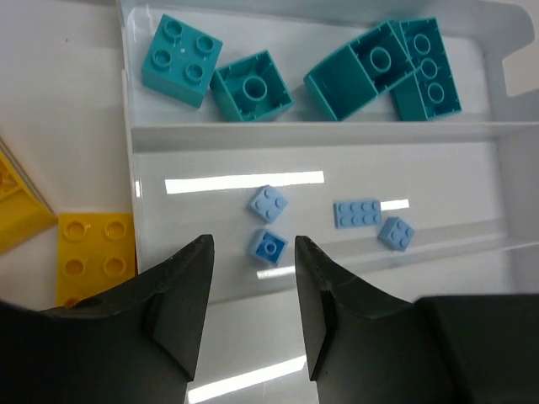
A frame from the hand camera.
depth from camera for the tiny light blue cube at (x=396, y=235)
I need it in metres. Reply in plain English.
In camera coordinates, the tiny light blue cube at (x=396, y=235) has a depth of 0.20 metres.
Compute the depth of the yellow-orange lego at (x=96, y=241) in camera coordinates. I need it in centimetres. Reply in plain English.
The yellow-orange lego at (x=96, y=241) sits 14 centimetres from the camera.
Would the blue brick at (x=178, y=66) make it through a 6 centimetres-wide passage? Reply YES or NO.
YES
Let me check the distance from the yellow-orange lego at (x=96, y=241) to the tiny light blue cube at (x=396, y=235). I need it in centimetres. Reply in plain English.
The segment joining the yellow-orange lego at (x=96, y=241) and the tiny light blue cube at (x=396, y=235) has a length of 16 centimetres.
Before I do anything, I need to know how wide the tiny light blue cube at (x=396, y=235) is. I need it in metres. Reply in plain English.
The tiny light blue cube at (x=396, y=235) has a width of 0.02 metres.
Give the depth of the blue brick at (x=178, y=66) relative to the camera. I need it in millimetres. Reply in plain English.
The blue brick at (x=178, y=66) sits 158 millimetres from the camera.
